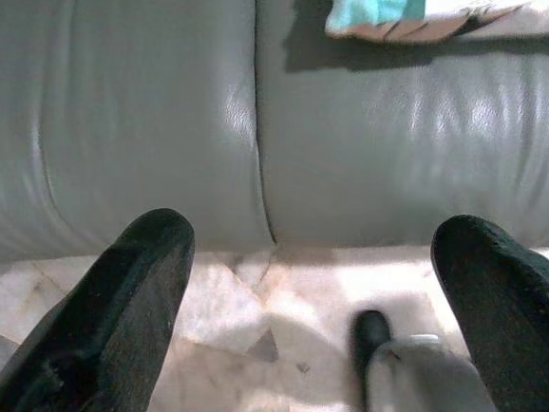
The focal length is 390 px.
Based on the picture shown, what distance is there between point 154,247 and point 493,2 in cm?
24.4

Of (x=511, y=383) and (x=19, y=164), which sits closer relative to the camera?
(x=511, y=383)

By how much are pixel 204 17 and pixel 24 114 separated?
0.495 feet

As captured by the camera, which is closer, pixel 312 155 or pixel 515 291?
pixel 515 291

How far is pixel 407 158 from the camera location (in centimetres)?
26.4

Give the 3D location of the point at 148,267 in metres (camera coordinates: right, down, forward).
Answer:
(-0.024, 0.012, 0.074)

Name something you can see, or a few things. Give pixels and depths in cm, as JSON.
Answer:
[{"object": "pale tiled floor", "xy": [305, 311], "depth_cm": 70.0}]

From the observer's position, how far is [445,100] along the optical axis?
25.7cm

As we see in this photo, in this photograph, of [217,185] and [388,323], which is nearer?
[217,185]

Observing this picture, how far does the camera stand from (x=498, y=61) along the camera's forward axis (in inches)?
10.01

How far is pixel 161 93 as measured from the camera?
0.278m

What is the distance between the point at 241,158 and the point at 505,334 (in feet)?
0.725

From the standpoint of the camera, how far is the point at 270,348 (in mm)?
706

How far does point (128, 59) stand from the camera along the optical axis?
285 millimetres

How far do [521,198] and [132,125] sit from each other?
278mm

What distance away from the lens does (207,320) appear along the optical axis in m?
0.729

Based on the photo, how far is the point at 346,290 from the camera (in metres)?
0.683

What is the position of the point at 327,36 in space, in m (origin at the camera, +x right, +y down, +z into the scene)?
(0.038, -0.120, 0.273)
